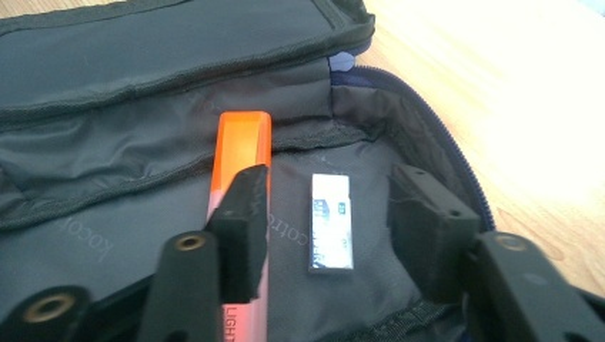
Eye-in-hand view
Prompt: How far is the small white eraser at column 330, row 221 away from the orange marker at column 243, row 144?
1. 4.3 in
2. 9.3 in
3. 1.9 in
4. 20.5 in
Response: 3.

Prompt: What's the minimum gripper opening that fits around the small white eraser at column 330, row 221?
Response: 0.6 in

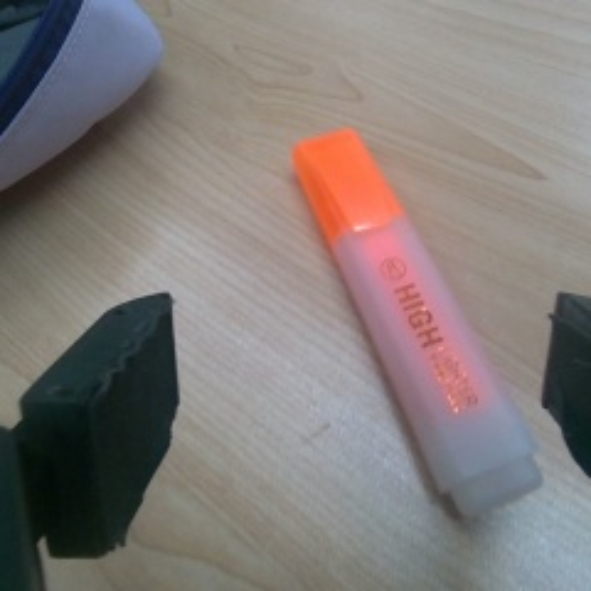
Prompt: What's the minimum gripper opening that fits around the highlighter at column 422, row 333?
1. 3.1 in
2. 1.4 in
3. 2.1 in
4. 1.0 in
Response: 4.

